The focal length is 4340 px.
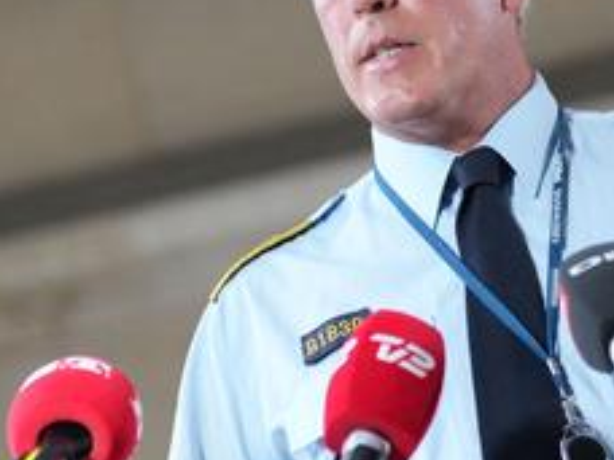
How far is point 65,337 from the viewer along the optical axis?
811cm

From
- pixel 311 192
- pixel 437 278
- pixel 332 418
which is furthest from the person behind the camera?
pixel 311 192

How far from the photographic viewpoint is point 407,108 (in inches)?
175

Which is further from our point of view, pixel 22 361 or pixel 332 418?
pixel 22 361

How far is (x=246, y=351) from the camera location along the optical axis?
14.8 ft

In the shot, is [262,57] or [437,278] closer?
[437,278]

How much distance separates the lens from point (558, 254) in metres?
4.33

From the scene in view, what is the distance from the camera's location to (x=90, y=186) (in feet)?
27.1

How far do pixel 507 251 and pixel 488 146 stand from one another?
0.73 ft

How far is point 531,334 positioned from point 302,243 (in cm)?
50

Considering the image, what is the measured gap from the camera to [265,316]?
4.50m

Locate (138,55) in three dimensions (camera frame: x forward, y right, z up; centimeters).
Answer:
(836, -32, 34)

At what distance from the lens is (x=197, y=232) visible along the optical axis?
8083mm

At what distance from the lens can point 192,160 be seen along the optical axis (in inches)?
324

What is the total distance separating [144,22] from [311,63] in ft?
1.14

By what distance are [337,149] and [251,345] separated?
11.9 feet

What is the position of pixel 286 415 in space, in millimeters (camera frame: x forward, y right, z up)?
(4343, -20, -186)

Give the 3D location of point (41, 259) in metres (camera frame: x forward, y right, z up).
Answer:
(8.16, -0.50, -0.06)

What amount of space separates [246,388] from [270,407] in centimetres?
9

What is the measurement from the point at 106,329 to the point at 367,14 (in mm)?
3709

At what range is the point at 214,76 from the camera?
8.30m

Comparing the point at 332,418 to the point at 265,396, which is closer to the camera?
the point at 332,418

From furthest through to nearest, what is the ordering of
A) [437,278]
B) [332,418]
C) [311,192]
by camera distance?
[311,192]
[437,278]
[332,418]
